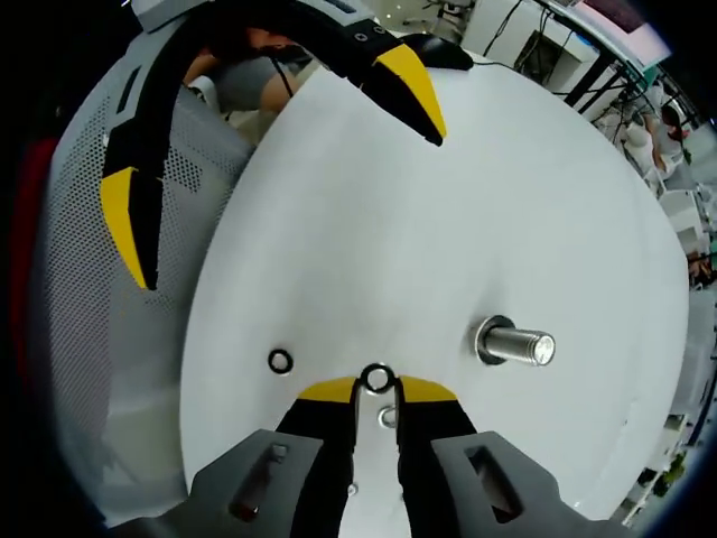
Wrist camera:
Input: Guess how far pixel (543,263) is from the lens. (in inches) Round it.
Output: 6 in
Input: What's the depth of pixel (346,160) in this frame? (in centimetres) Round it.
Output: 17 cm
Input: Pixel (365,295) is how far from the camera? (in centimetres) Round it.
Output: 16 cm
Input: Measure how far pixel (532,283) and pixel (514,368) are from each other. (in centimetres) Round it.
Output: 7 cm
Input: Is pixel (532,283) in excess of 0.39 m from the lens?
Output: no
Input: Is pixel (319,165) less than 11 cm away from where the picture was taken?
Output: no
